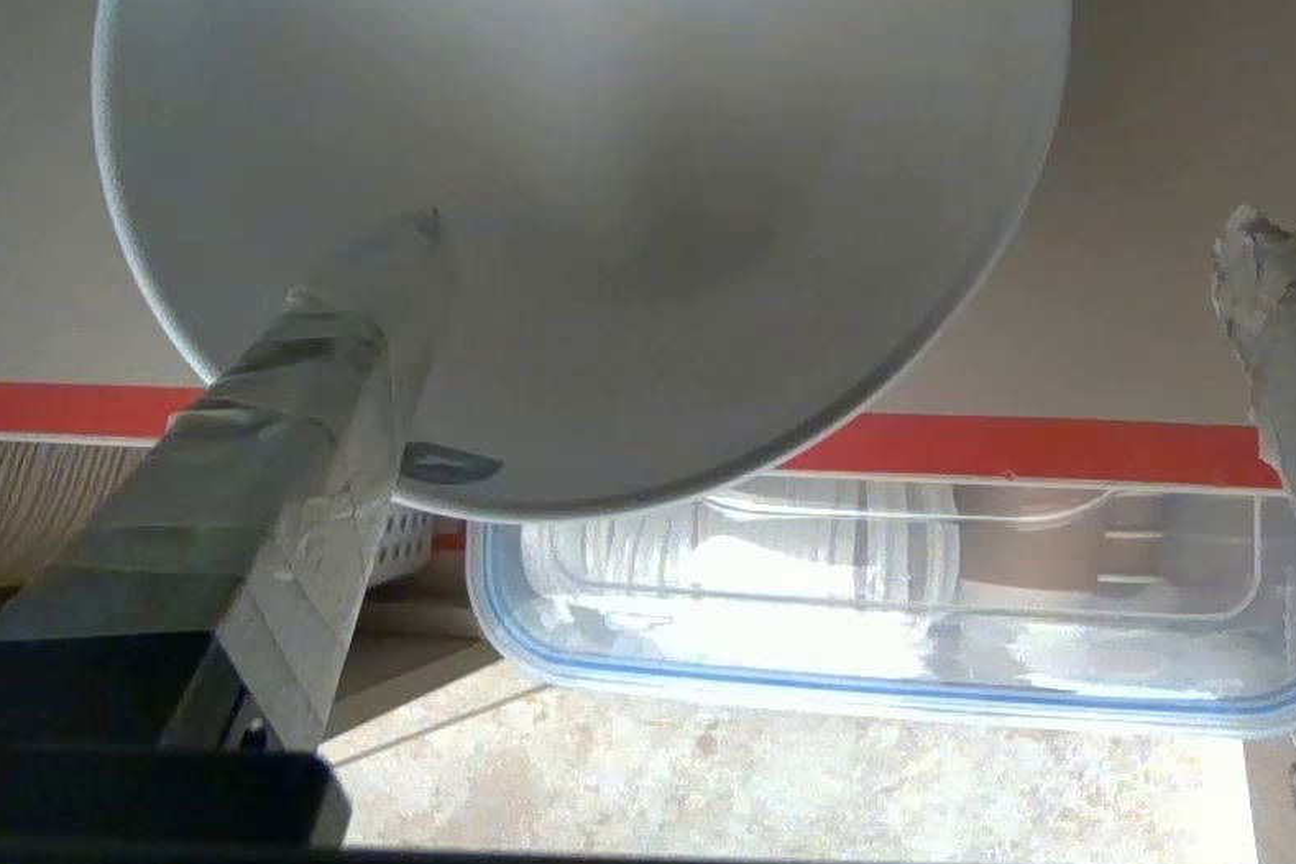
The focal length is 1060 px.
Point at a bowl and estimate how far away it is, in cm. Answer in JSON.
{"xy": [582, 102], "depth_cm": 17.2}
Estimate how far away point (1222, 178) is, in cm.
17.3
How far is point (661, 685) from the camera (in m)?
0.37
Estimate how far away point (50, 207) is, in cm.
20.5
